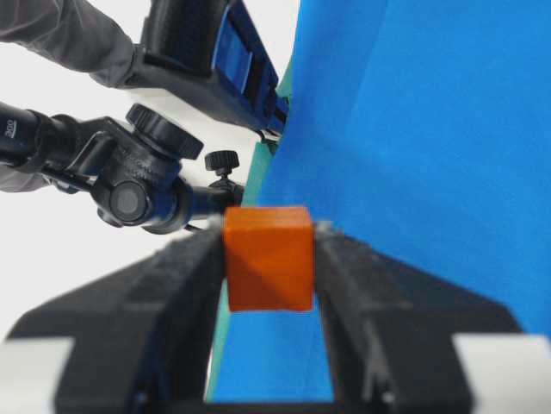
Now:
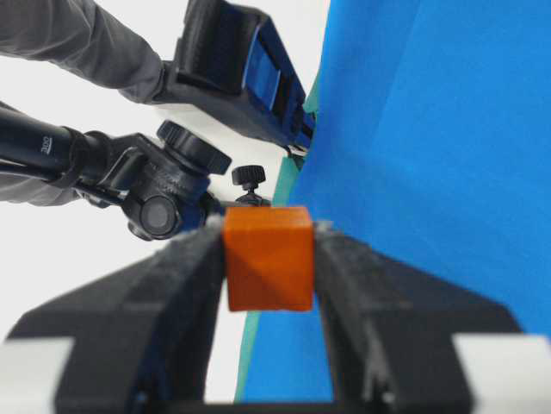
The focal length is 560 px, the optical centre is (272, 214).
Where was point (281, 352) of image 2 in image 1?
[255, 339]
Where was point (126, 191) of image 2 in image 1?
[95, 177]
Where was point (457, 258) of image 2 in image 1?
[429, 244]
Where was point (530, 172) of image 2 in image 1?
[501, 159]
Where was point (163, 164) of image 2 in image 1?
[132, 148]
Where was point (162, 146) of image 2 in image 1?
[131, 130]
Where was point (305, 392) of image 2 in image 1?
[279, 379]
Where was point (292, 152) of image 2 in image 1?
[265, 137]
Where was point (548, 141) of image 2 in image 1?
[518, 127]
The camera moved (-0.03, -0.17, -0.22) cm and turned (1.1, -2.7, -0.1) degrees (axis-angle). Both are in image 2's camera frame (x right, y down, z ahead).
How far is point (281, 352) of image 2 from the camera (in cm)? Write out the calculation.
Match in image 1: (255, 339)
Lens distortion: small
Corrected for the turn = (255, 339) rotated by (-1.1, 2.7, 0.1) degrees = (281, 350)
Disparity in y = 350 − 352 = -2 px, too small to triangulate
Depth by eye ≈ 43.0 cm
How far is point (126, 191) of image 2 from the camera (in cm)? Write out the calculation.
Match in image 1: (95, 177)
Lens distortion: small
Corrected for the turn = (95, 177) rotated by (-1.1, 2.7, 0.1) degrees = (124, 188)
Disparity in y = 188 − 191 = -3 px, too small to triangulate
Depth by eye ≈ 30.9 cm
